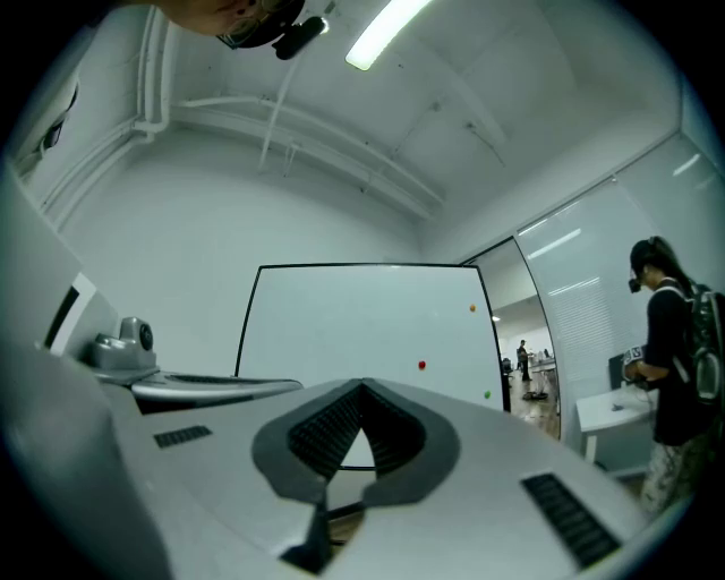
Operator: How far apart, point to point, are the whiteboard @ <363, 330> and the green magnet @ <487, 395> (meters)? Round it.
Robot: The whiteboard @ <363, 330> and the green magnet @ <487, 395> are 0.6m apart.
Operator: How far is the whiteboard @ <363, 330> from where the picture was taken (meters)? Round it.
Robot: The distance from the camera to the whiteboard @ <363, 330> is 0.7m.
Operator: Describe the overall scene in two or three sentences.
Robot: A wide fisheye view shows a white room with pipes along the ceiling and a black-framed board holding a few small colored dots. Grey gripper equipment fills the foreground, and part of another person's head shows at the top edge. On the right, a person in dark clothing stands by a white table near a doorway that opens onto another room.
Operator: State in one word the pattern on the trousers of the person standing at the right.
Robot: camouflage
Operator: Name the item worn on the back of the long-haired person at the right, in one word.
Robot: backpack
